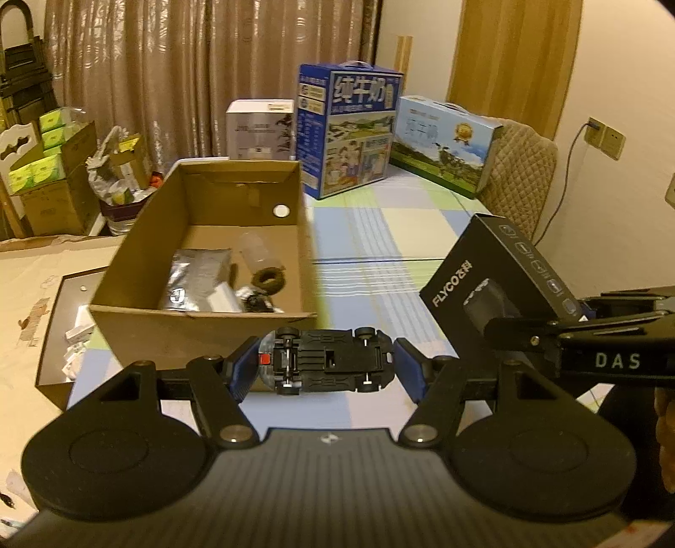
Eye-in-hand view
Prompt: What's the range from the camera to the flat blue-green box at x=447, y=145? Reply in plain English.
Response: The range from the camera to the flat blue-green box at x=447, y=145 is 0.724 m.

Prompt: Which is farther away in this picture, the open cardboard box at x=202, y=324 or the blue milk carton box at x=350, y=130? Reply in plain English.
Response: Checking the open cardboard box at x=202, y=324 against the blue milk carton box at x=350, y=130, the farther from the camera turns out to be the blue milk carton box.

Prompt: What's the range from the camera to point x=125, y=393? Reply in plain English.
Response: The z-distance from the camera to point x=125, y=393 is 0.072 m.

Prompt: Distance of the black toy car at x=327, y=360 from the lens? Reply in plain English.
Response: The distance between the lens and the black toy car at x=327, y=360 is 0.142 m.

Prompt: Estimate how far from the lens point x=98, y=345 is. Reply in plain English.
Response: The distance from the camera to point x=98, y=345 comes out to 0.326 m.

